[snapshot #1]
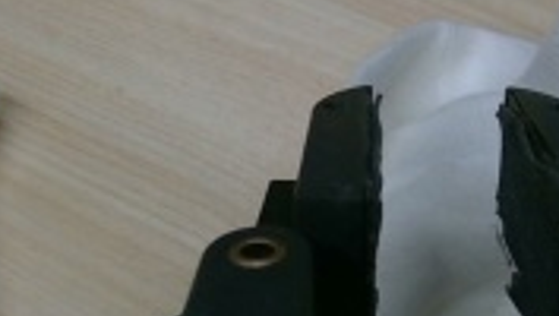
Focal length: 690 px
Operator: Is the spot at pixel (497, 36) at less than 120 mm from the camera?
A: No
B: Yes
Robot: A
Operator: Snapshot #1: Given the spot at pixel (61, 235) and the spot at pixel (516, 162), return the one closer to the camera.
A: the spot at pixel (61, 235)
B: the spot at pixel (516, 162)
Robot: B
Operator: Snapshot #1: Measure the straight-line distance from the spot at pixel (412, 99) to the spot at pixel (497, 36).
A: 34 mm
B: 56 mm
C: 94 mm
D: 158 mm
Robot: A
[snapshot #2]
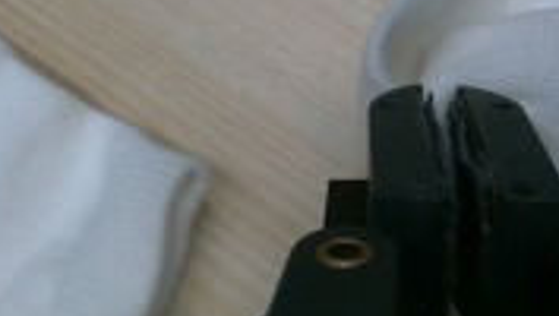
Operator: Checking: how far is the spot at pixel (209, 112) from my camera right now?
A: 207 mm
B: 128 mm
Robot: B
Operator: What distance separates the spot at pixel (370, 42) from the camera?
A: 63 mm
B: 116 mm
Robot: B
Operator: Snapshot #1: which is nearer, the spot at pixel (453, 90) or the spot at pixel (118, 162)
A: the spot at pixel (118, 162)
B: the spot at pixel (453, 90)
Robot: B
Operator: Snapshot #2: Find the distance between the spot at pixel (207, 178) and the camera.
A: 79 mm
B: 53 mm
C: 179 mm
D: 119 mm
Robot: D
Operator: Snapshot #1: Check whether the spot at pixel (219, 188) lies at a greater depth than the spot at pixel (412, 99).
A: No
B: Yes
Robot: B
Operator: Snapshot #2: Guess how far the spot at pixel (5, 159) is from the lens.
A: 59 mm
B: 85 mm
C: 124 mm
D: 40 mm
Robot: C
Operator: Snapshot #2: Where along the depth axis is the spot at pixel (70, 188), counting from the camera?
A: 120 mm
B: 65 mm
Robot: A
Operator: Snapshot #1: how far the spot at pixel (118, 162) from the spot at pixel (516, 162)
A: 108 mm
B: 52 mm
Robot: A
